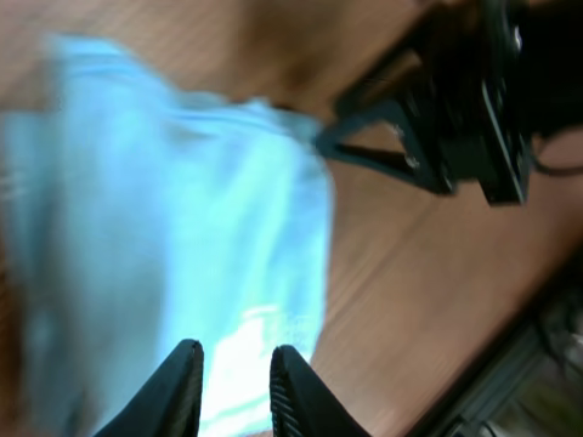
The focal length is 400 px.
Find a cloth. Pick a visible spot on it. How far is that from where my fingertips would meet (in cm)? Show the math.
Where the fingertips would meet: pixel (235, 359), depth ~ 9.5 cm
Cloth: pixel (163, 193), depth ~ 24.4 cm
Ahead = object depth - fingertip depth = 24.4 - 9.5 = 14.9 cm
Right of the fingertips ~ -4.6 cm
Down from the fingertips ~ -5.0 cm
Distance = sqrt(ahead**2 + right**2 + down**2) = sqrt(14.9**2 + (-4.6)**2 + (-5.0)**2) = 16.4 cm
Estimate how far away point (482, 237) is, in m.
0.379
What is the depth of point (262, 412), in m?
0.299
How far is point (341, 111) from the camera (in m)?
0.232
